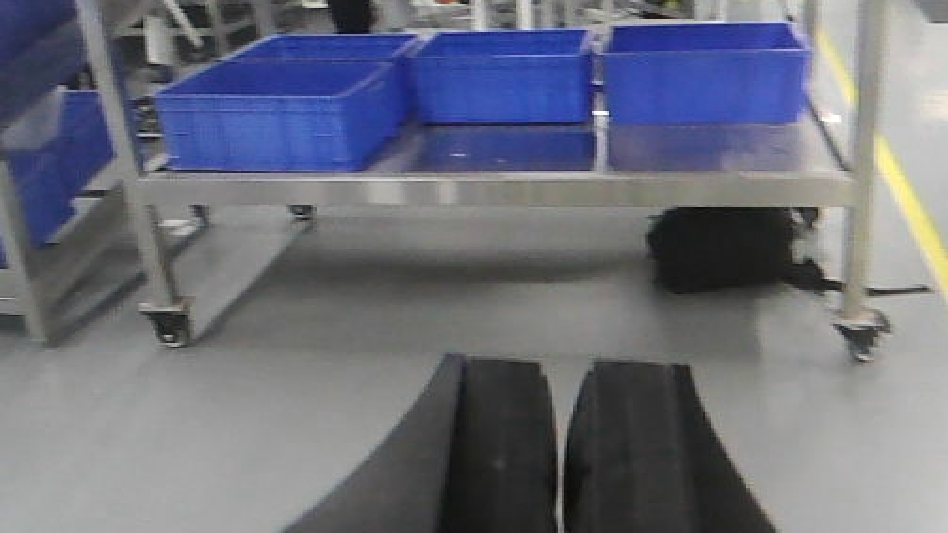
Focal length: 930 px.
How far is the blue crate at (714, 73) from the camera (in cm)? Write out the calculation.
Actual size ~ 41.4 cm
Edge pixels: (604, 75), (803, 72)
Size in pixels = sqrt((803 - 604)**2 + (75 - 72)**2) = 199 px
Distance from the camera = focal length * actual size / size in pixels = 930 * 41.4 / 199 = 193.5 cm
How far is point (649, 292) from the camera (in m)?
2.217
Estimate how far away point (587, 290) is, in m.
2.254
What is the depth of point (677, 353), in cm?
198.5
